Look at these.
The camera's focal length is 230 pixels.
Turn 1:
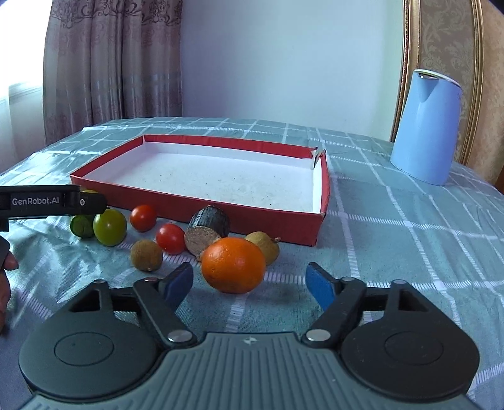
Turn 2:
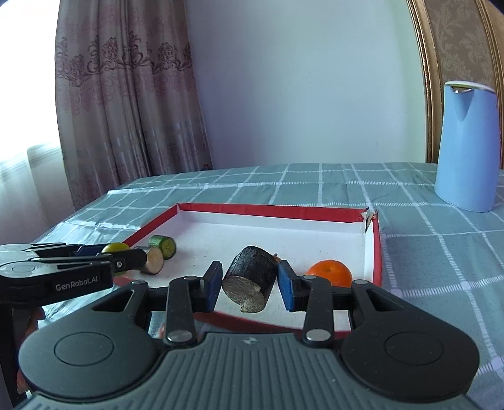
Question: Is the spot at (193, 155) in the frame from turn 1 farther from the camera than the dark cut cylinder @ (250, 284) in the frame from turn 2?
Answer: Yes.

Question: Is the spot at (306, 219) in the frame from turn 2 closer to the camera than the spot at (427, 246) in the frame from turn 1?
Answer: No.

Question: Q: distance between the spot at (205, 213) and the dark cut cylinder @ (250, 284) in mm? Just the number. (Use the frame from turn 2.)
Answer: 274

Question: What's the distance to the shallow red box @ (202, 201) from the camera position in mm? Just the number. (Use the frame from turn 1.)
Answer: 209

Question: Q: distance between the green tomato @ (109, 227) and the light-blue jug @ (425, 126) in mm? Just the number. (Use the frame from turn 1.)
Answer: 534

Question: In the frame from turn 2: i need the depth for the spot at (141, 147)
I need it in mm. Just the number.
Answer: 1064

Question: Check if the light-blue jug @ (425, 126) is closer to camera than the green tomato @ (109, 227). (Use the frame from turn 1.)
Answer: No.

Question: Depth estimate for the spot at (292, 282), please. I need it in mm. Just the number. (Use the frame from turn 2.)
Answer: 99

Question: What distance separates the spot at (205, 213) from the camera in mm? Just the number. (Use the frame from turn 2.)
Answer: 388

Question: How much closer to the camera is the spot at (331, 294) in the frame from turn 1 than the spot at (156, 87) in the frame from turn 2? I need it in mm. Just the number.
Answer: 1014

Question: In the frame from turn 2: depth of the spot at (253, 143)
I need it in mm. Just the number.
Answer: 1267

